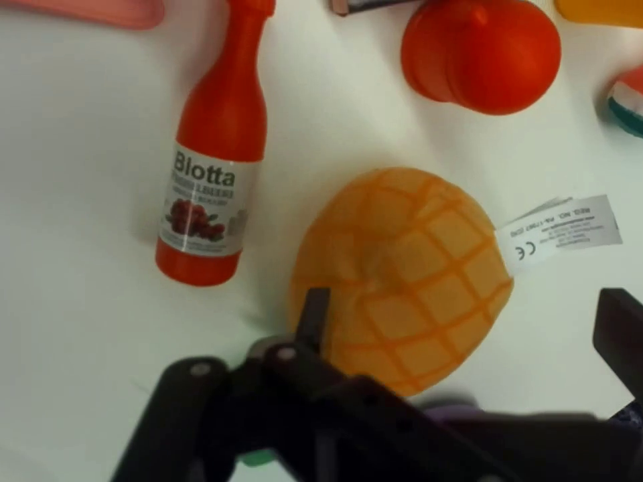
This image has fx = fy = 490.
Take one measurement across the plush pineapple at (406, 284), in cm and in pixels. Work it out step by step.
Physical span ≈ 8.2 cm
Opposite edges: (319, 213), (479, 344)
Span in pixels = √((479 - 319)² + (344 - 213)²) = 207 px
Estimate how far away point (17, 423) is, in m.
0.224
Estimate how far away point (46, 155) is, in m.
0.182
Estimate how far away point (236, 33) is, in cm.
17.0
